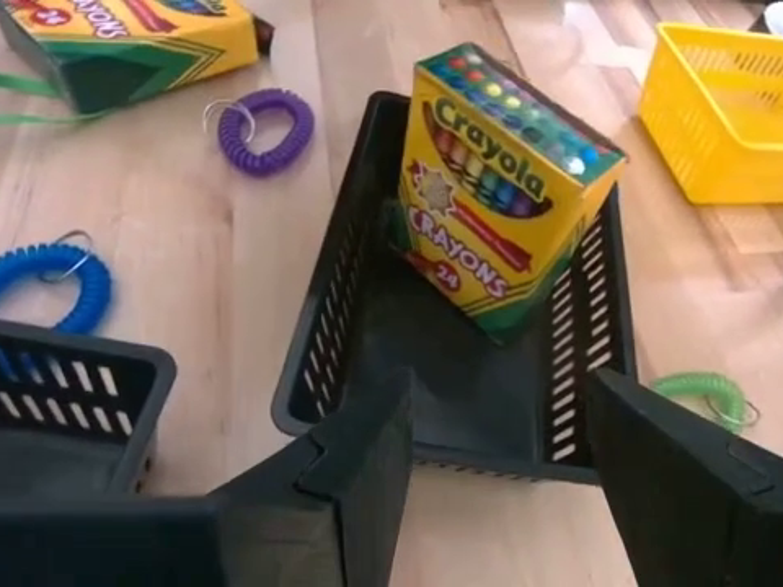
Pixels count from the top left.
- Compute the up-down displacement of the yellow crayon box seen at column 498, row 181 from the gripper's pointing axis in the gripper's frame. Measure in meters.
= up by 0.029
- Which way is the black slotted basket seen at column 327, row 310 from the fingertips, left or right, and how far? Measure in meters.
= left by 0.055
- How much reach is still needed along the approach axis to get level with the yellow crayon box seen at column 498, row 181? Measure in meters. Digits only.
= 0.085
